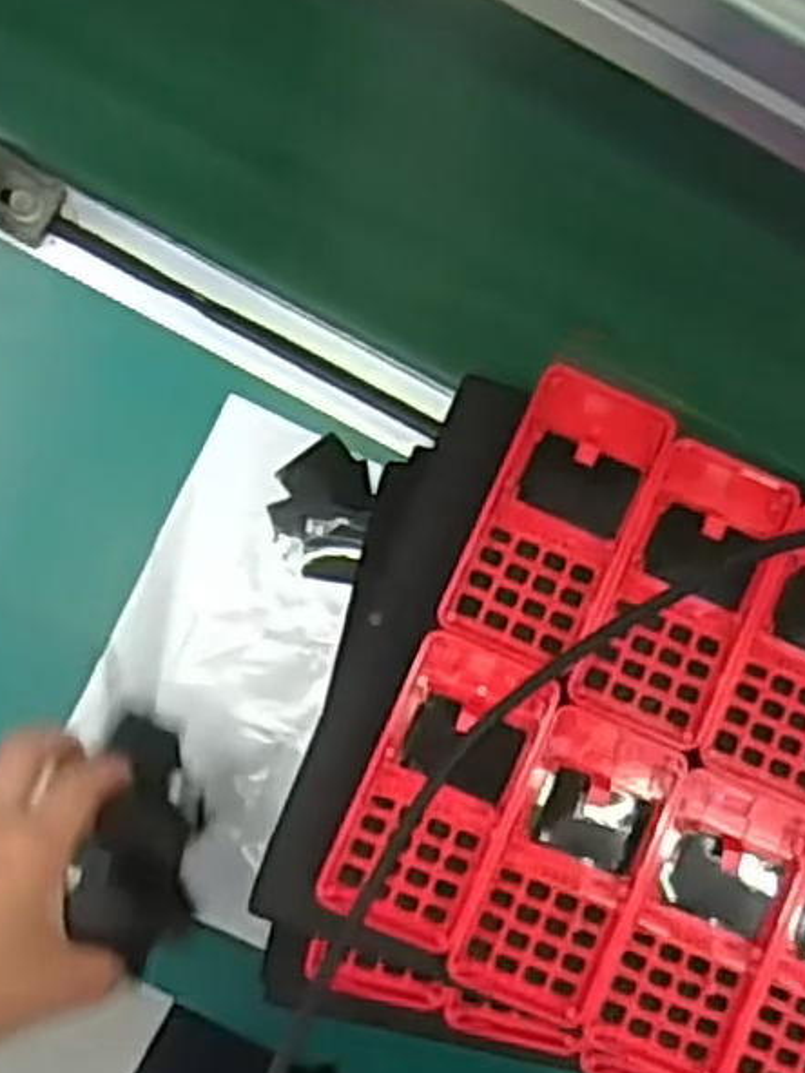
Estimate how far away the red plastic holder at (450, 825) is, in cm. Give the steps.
Opposite edges: (497, 652), (373, 932)
True size ≈ 12.7 cm
Apparent size = √((497 − 373)² + (932 − 652)²) = 306 px
Focal length ≈ 1230 px
Depth = focal length × true size ÷ apparent size = 1230 × 12.7 ÷ 306 = 51.0 cm
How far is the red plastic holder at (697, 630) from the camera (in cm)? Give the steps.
Opposite edges: (738, 459), (621, 718)
True size ≈ 12.3 cm
Apparent size = √((738 − 621)² + (718 − 459)²) = 284 px
Depth = focal length × true size ÷ apparent size = 1230 × 12.3 ÷ 284 = 53.3 cm
